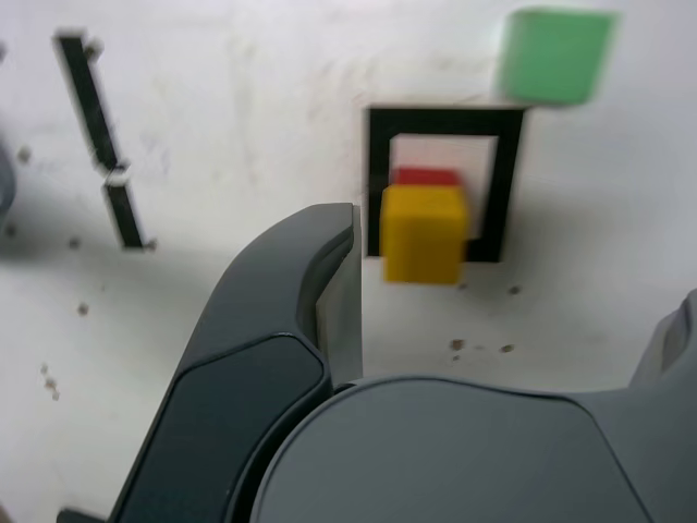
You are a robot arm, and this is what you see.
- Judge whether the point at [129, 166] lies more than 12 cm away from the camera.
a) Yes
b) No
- a
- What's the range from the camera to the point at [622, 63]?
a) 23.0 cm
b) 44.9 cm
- a
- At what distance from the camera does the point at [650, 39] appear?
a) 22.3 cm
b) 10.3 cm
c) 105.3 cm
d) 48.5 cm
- a
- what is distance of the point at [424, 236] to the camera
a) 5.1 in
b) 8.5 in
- b
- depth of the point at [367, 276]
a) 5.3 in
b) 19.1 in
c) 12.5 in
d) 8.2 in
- c
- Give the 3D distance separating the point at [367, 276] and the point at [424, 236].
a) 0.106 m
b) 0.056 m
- a
